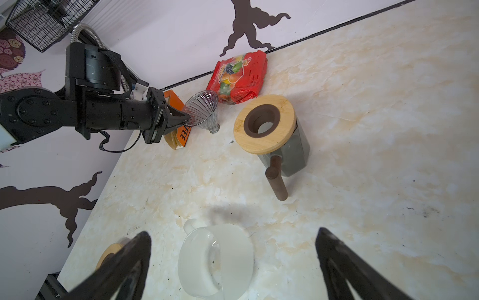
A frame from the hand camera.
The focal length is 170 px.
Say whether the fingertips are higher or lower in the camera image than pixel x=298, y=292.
The fingertips are higher in the camera image.
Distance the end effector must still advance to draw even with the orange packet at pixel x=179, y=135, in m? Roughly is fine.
0.38m ahead.
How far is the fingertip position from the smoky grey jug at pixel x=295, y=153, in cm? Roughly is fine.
The fingertips are 20cm from the smoky grey jug at pixel x=295, y=153.
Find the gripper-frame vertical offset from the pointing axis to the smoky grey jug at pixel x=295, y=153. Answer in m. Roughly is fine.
The gripper's vertical error to the smoky grey jug at pixel x=295, y=153, expressed in its own frame, is 0.05m down.
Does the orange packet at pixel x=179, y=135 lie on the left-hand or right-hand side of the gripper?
The orange packet at pixel x=179, y=135? left.
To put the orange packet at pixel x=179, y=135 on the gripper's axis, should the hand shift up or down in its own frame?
In the gripper's own frame, pointing straight at the orange packet at pixel x=179, y=135 requires the gripper to move down.
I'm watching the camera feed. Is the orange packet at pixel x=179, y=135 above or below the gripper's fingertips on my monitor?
In the shot, the orange packet at pixel x=179, y=135 is above the gripper's fingertips.
